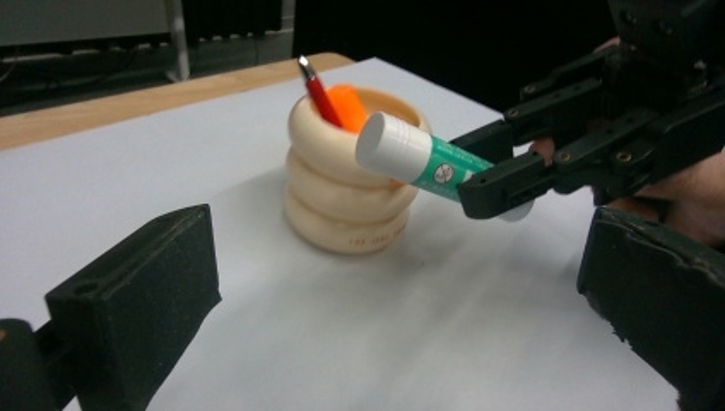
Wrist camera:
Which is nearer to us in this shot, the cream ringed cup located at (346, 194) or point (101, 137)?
the cream ringed cup located at (346, 194)
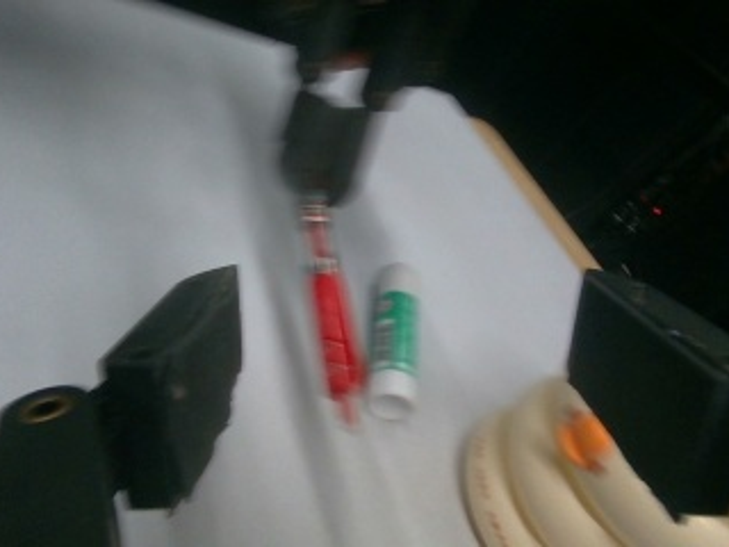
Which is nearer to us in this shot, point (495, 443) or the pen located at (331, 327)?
the pen located at (331, 327)
